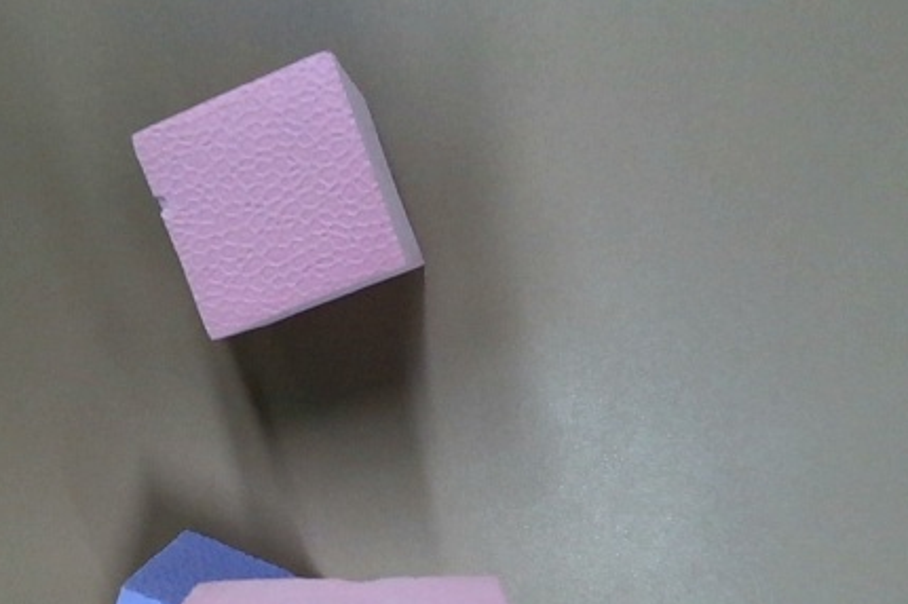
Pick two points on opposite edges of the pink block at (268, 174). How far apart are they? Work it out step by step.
Physical span ~ 6.0 cm
Edges: (235, 89), (320, 302)
Span in pixels = sqrt((320 - 235)**2 + (302 - 89)**2) = 229 px
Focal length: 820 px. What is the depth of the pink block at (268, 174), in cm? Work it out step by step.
Distance from the camera = focal length * physical span / span in pixels = 820 * 6.0 / 229 = 21.5 cm
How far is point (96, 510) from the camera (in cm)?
30.9
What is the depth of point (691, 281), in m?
0.273
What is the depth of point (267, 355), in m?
0.292
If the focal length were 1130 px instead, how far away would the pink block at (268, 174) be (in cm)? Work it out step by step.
Distance from the camera = focal length * physical span / span in pixels = 1130 * 6.0 / 229 = 29.6 cm
